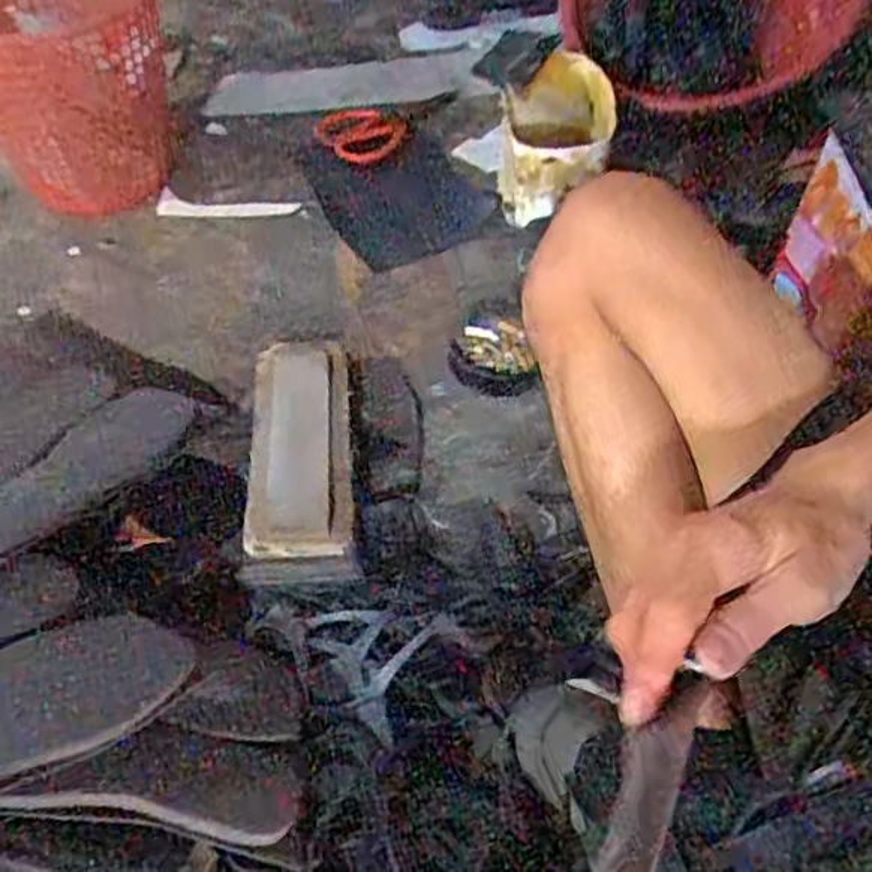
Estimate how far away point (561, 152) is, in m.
0.920
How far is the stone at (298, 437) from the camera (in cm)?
76.7
